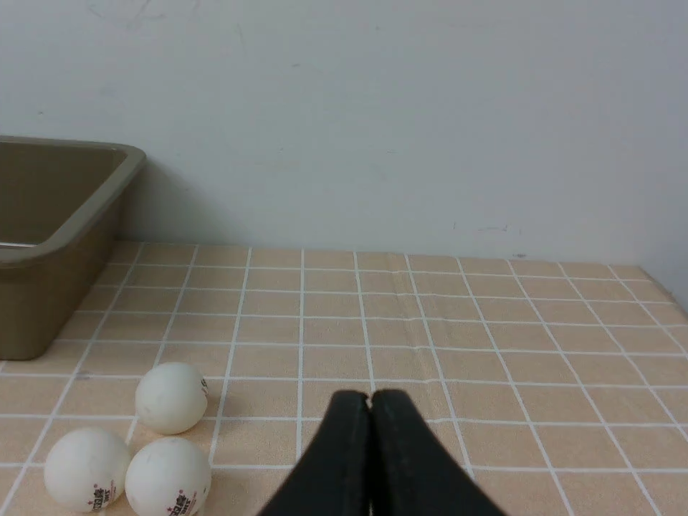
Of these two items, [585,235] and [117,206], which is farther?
[585,235]

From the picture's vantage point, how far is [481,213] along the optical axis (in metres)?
0.590

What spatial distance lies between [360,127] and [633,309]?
273 millimetres

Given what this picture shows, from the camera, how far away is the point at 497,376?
440 mm

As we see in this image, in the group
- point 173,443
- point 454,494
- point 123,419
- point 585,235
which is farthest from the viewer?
point 585,235

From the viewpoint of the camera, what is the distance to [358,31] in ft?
1.703

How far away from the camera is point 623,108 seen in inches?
21.60

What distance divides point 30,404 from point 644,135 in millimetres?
512

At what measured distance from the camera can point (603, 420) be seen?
405 mm

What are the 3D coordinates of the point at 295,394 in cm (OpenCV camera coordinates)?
(-3.1, 8.6, 40.9)

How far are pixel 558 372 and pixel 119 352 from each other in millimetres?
301

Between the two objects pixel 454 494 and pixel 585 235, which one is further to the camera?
pixel 585 235

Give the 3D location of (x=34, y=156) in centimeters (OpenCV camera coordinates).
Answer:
(-25.5, -8.4, 54.2)

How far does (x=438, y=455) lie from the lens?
90 mm

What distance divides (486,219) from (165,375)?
34.2cm

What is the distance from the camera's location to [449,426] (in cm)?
39.0

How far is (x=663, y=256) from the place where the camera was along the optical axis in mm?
611

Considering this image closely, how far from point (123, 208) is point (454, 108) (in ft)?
0.986

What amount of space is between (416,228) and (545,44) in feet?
0.614

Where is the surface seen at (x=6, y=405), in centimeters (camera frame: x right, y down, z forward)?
(-19.8, 8.7, 38.4)

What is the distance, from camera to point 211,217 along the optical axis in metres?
0.590

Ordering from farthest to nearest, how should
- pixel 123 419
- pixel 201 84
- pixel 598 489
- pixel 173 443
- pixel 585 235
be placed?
pixel 585 235 > pixel 201 84 > pixel 123 419 > pixel 598 489 > pixel 173 443

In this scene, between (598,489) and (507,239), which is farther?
(507,239)
